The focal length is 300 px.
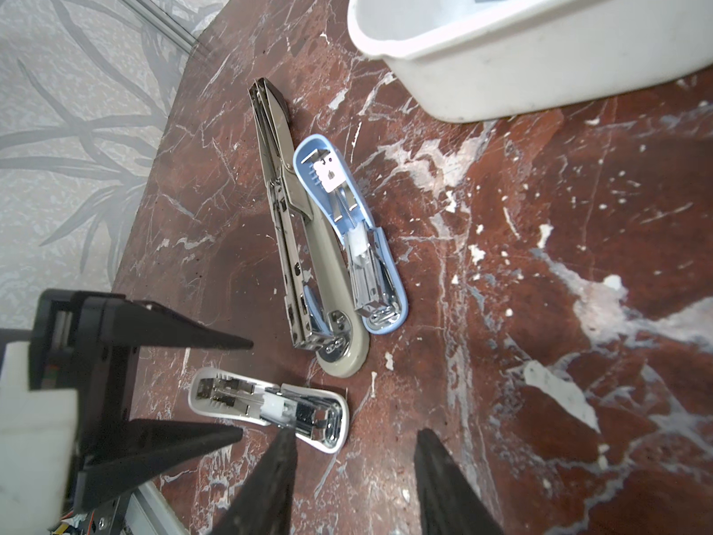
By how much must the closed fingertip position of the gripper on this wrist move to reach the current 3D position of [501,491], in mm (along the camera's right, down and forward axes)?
(58, 29, 22)

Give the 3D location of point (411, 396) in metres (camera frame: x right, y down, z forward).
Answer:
(0.027, 0.059, 0.147)

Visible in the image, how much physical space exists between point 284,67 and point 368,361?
32.3 centimetres

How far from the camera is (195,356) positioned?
0.959 ft

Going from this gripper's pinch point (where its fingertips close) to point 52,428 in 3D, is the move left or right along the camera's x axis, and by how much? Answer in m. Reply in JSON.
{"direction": "left", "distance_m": 0.089}

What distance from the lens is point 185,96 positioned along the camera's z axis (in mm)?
598

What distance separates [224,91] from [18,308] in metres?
0.513

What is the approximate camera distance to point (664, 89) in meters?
0.118

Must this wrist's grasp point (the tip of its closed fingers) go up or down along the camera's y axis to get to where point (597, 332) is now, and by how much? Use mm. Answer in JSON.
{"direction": "up", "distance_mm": 29}

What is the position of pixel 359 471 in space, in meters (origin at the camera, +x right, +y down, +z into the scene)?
(0.001, 0.098, 0.153)

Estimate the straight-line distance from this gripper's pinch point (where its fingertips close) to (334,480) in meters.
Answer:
0.088

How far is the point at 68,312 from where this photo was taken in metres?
0.149

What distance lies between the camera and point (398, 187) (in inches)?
7.43

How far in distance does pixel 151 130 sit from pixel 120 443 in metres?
0.716

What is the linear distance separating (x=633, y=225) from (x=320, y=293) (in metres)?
0.143

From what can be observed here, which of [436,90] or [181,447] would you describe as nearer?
[436,90]

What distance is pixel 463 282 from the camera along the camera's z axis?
0.147 m

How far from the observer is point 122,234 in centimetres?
63.2

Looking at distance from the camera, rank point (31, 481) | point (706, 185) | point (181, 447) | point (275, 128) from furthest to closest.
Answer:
point (275, 128)
point (181, 447)
point (706, 185)
point (31, 481)

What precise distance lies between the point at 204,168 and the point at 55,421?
0.390m

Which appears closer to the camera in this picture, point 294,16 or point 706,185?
point 706,185

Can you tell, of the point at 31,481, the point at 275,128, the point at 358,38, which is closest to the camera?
the point at 31,481

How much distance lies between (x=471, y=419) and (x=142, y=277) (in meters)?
0.510

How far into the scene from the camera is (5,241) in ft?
1.668

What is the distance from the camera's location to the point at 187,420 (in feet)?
0.886

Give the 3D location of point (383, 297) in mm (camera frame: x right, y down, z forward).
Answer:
(13, 15, 155)

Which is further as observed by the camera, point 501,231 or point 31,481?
point 501,231
